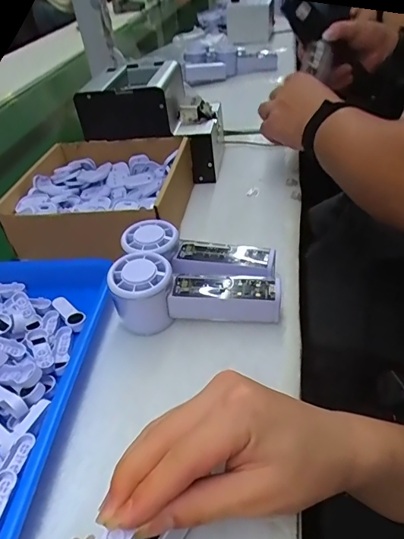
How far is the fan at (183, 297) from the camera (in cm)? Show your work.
Opposite edges: (109, 293), (280, 293)
Physical span ~ 15.8 cm
Apparent span = 280 - 109 = 171 px
Focal length ~ 430 px
Depth = focal length * physical span / apparent span = 430 * 15.8 / 171 = 39.7 cm
